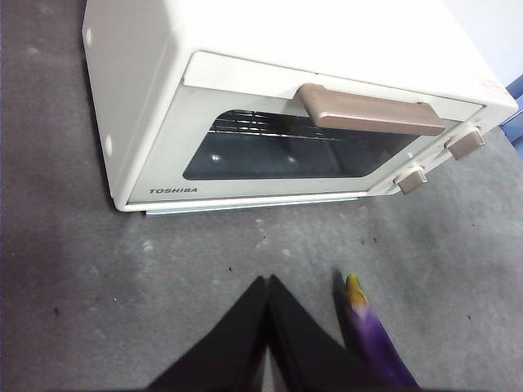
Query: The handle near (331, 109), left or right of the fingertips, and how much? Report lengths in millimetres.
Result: Just about 38 mm right.
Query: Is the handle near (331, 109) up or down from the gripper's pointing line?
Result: The gripper should go up.
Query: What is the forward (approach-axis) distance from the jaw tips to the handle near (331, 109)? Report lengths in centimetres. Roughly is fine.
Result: It's 12 cm.
